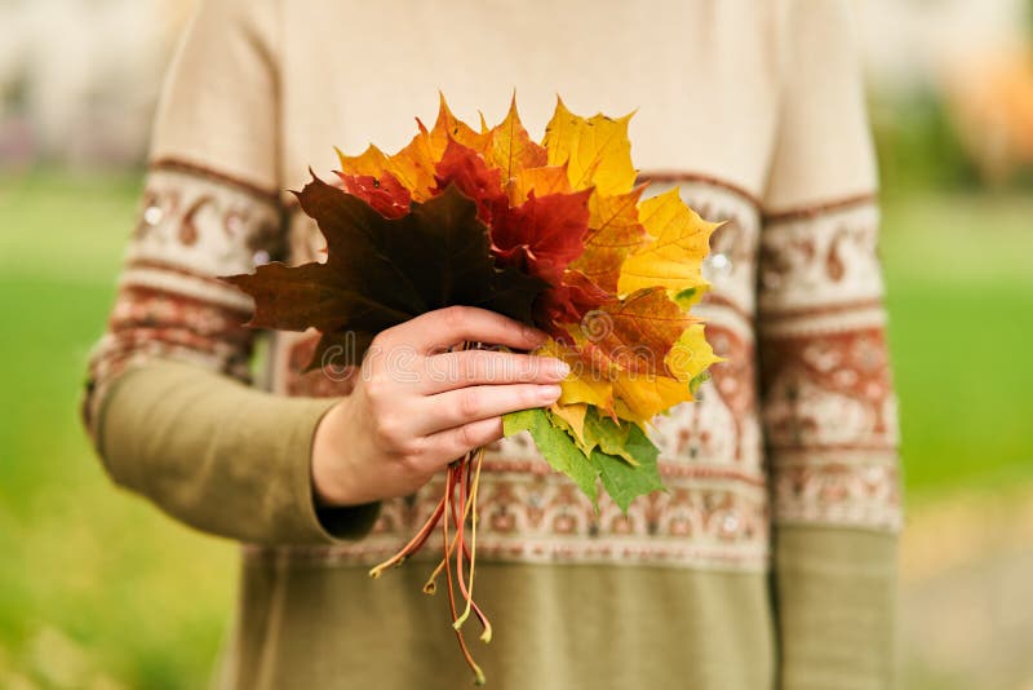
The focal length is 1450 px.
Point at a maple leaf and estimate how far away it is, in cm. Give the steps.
Location: (384, 269)
Endpoints: (226, 279), (539, 279)
Apparent size = 539 - 226 = 313 px
Physical size ≈ 16.2 cm
Depth = focal length · physical size / apparent size = 1450 · 16.2 / 313 = 75.0 cm
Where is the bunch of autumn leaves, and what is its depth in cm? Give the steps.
Location: (522, 271)
Endpoints: (309, 186), (712, 357)
Apparent size = √((712 - 309)² + (357 - 186)²) = 438 px
Physical size ≈ 22.7 cm
Depth = focal length · physical size / apparent size = 1450 · 22.7 / 438 = 75.1 cm
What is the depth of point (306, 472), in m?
0.849
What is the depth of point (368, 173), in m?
0.761
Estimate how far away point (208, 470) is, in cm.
89.6
